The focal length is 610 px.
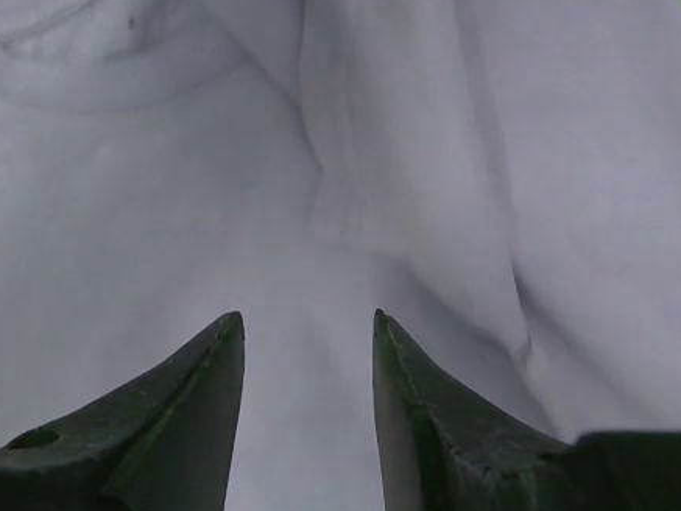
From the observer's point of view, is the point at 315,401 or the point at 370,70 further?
the point at 315,401

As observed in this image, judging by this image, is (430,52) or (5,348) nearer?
(430,52)

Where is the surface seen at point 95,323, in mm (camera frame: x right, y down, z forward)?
(-100, 28, 248)

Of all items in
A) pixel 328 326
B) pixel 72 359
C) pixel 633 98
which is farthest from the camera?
pixel 72 359

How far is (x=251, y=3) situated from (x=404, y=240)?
101mm

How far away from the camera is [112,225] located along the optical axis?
0.243 m

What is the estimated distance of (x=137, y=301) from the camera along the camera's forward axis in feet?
0.796

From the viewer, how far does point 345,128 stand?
219mm

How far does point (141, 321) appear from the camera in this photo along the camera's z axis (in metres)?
0.243

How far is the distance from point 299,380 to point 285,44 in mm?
124

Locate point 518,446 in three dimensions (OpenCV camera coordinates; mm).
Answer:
(21, 22, 72)

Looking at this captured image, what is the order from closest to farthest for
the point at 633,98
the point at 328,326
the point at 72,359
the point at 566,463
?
1. the point at 566,463
2. the point at 633,98
3. the point at 328,326
4. the point at 72,359

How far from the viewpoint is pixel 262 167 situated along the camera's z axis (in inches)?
8.94

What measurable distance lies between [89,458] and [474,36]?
0.187 m

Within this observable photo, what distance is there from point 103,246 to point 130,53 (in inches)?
3.03

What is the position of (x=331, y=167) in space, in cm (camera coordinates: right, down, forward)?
(-0.4, -3.2, 22.1)

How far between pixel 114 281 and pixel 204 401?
158mm

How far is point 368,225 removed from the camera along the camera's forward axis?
0.220 meters

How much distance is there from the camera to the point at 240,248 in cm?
23.1

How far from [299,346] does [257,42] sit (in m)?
0.112

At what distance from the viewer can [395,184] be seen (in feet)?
0.711

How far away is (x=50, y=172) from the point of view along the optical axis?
24.7 cm
